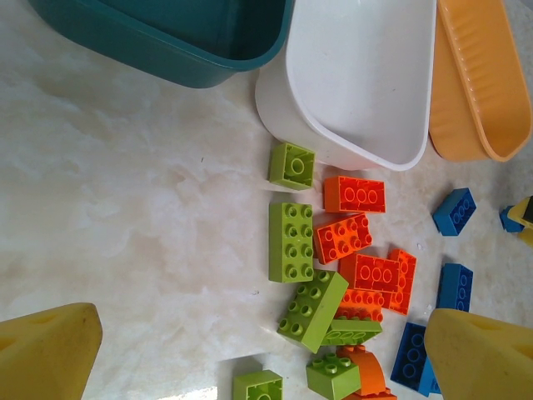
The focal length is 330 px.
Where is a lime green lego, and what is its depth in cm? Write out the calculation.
Pixel: (304, 325)
Edges: (295, 342), (332, 271)
Size in the image = sqrt((332 - 295)**2 + (342 - 271)**2) = 80 px
True size ~ 6.3 cm
Depth = focal length * true size / size in the image = 330 * 6.3 / 80 = 26.0 cm
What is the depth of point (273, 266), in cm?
26.6
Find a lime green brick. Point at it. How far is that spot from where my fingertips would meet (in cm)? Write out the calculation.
Where the fingertips would meet: pixel (263, 322), depth ~ 9.4 cm
Lime green brick: pixel (263, 385), depth ~ 23.8 cm
Forward = object depth - fingertip depth = 23.8 - 9.4 = 14.4 cm
Right of the fingertips ~ 0.1 cm
Down from the fingertips ~ 9.9 cm
Total distance = sqrt(forward**2 + right**2 + down**2) = sqrt(14.4**2 + 0.1**2 + 9.9**2) = 17.5 cm
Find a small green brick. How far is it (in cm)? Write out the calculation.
Pixel: (334, 377)
Edges: (307, 380), (359, 373)
Size in the image = sqrt((359 - 307)**2 + (380 - 373)**2) = 52 px
True size ~ 4.3 cm
Depth = focal length * true size / size in the image = 330 * 4.3 / 52 = 27.3 cm
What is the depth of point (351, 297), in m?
0.30
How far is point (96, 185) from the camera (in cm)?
20.8
